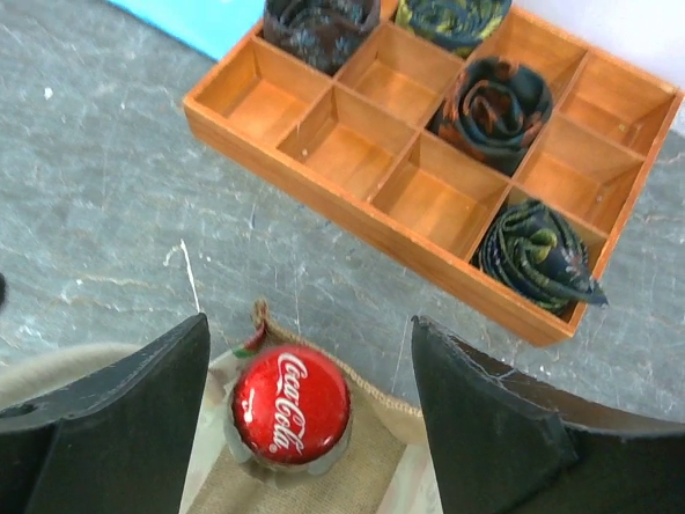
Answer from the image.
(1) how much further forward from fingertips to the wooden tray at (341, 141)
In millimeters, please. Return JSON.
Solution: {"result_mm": 272}
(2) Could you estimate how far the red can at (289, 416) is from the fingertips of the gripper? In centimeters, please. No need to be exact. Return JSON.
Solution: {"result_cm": 5}
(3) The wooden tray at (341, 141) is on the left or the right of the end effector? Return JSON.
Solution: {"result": "right"}
